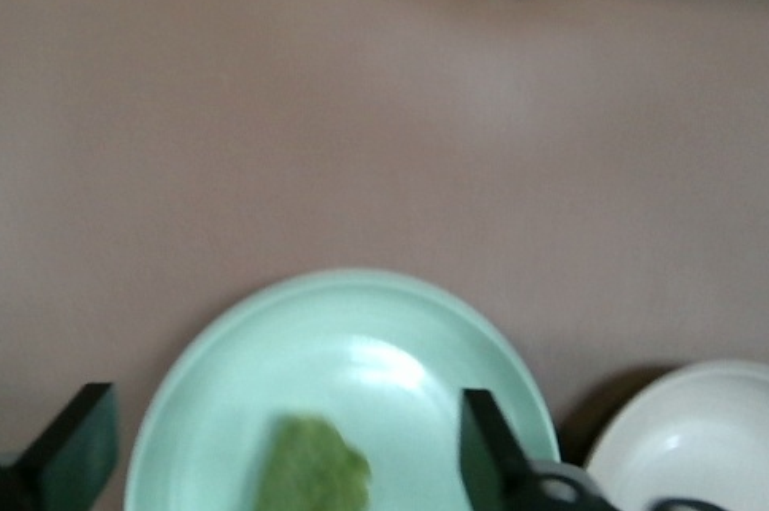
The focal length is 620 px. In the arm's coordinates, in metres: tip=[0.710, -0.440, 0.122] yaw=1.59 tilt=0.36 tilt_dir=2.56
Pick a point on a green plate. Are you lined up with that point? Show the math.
Green plate: at (355, 334)
Spot straight below the gripper: (252, 379)
Offset right in the image: about 0.047 m
Offset up in the image: about 0.018 m
Image right, in the arm's axes = (cos(yaw), sin(yaw)) = (cos(1.59), sin(1.59)) = (-0.019, 1.000)
Image up, in the arm's axes = (-sin(yaw), cos(yaw)) = (-1.000, -0.019)
Move = offset right * image right + offset up * image up = 0.047 * (-0.019, 1.000) + 0.018 * (-1.000, -0.019) = (-0.019, 0.047) m
Goal = tip + move = (0.710, -0.440) + (-0.019, 0.047) = (0.691, -0.393) m
Length of the move = sqrt((-0.019)^2 + 0.047^2) = 0.051 m
Lined up (within 0.02 m)? 0.051 >= 0.02, so no
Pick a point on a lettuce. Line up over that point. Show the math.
Lettuce: at (312, 505)
Spot straight below the gripper: (252, 379)
Offset right in the image: about 0.025 m
Offset up in the image: about -0.052 m
Image right, in the arm's axes = (cos(yaw), sin(yaw)) = (cos(1.59), sin(1.59)) = (-0.019, 1.000)
Image up, in the arm's axes = (-sin(yaw), cos(yaw)) = (-1.000, -0.019)
Move = offset right * image right + offset up * image up = 0.025 * (-0.019, 1.000) + (-0.052) * (-1.000, -0.019) = (0.052, 0.026) m
Goal = tip + move = (0.710, -0.440) + (0.052, 0.026) = (0.762, -0.414) m
Length of the move = sqrt(0.052^2 + 0.026^2) = 0.058 m
Lined up before the move (within 0.02 m)? 0.058 >= 0.02, so no
